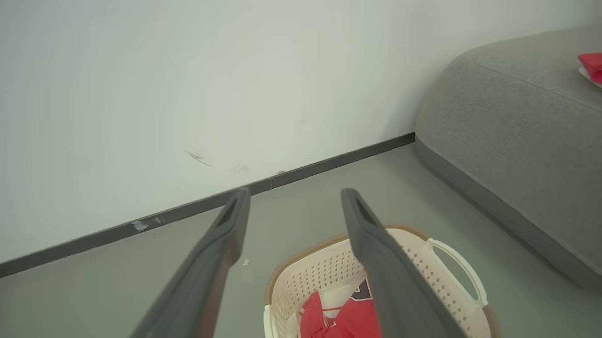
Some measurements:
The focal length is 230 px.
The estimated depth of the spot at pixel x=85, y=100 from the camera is 35.7 cm.
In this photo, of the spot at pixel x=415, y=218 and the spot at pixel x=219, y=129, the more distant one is the spot at pixel x=415, y=218.
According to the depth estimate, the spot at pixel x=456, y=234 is 52.6 cm from the camera.
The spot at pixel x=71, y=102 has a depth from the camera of 35.1 cm.
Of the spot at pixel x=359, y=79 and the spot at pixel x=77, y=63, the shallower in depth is the spot at pixel x=77, y=63.
